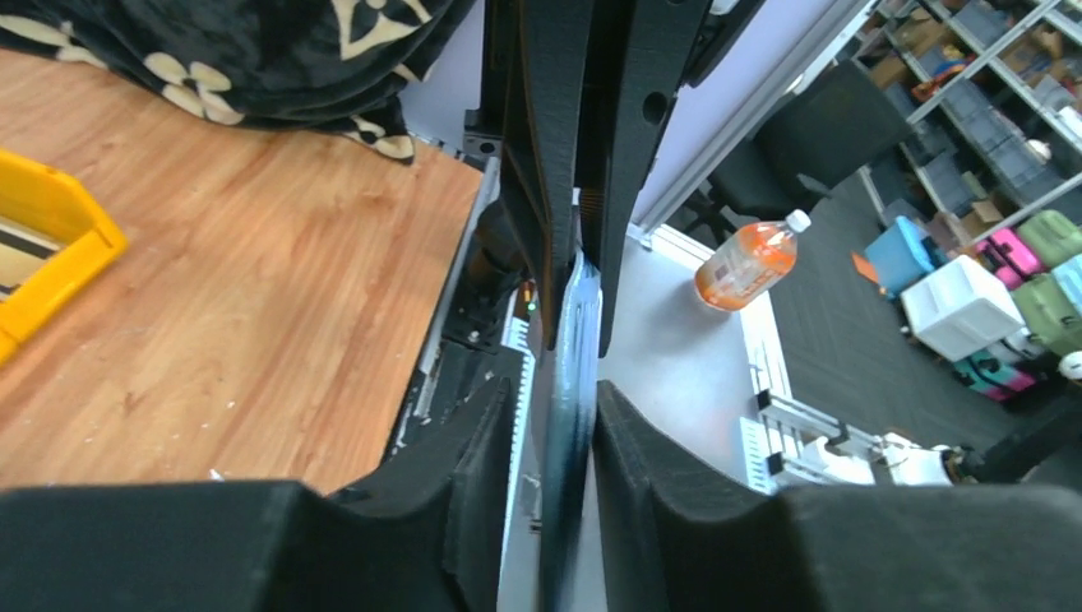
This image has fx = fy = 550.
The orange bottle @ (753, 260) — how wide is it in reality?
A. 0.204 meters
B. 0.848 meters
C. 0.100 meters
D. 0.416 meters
C
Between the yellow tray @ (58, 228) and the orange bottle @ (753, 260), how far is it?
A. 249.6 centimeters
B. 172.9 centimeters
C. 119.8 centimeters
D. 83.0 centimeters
D
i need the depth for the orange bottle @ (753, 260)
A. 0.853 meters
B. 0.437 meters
A
